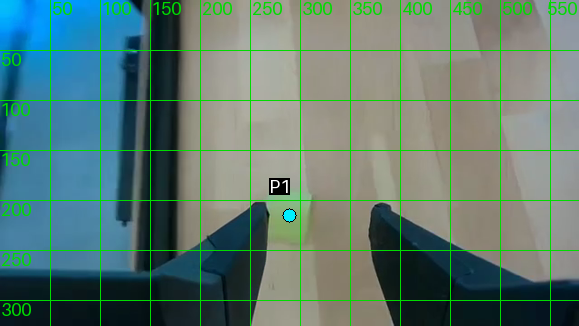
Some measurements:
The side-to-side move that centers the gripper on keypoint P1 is 0.012 m left.
